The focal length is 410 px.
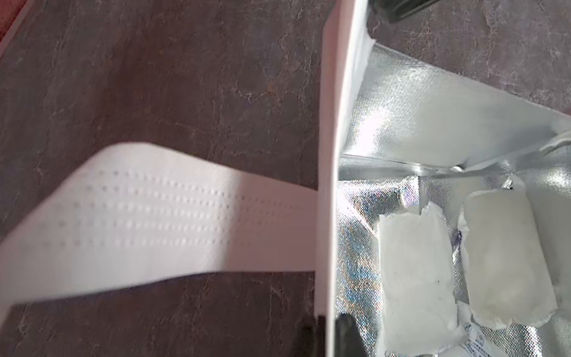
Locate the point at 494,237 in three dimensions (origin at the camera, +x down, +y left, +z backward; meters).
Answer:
(0.041, -0.162, -0.318)

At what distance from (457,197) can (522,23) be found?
0.190 m

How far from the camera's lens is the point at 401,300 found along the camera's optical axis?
327 mm

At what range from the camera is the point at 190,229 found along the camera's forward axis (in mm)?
98

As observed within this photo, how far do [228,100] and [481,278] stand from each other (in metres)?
0.268

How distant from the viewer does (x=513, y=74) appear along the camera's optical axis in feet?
1.224

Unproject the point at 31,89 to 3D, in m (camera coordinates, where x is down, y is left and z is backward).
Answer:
(-0.091, 0.261, -0.452)

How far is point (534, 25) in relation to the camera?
378 mm

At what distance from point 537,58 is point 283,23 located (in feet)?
0.845

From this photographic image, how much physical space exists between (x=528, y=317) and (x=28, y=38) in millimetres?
542

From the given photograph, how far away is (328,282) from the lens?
3.46 inches

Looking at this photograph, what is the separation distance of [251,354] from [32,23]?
399 mm

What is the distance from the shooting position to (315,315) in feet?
0.296

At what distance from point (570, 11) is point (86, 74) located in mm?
503

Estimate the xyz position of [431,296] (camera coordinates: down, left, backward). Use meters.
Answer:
(0.080, -0.110, -0.319)

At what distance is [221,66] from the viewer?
42.3cm

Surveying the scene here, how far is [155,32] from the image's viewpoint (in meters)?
0.444

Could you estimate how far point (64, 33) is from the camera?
461 millimetres
